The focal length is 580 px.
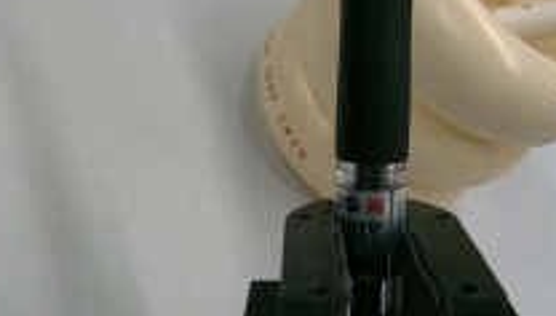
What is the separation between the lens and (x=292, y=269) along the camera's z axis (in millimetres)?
81

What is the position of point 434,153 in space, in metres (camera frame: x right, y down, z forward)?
(0.050, -0.001, 0.182)

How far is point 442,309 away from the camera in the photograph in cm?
7.3

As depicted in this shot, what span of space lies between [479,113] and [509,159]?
1.48 inches

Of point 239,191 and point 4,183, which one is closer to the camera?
point 4,183

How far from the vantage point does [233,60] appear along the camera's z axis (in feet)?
0.79

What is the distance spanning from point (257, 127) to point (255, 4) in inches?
2.45

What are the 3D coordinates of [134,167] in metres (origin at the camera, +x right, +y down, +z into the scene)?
(-0.047, 0.004, 0.198)

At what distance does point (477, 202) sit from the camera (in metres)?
0.27

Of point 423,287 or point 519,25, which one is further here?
point 519,25

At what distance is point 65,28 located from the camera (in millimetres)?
211

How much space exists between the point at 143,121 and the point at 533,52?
5.03 inches

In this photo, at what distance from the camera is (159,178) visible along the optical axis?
0.657 ft

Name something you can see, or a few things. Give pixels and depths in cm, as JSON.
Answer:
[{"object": "black pen", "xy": [375, 38], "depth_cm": 8.6}]

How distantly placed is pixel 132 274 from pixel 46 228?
2.8cm

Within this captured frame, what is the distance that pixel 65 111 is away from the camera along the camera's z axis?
19.6 centimetres

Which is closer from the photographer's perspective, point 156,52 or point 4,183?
point 4,183

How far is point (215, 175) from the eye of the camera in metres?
0.21
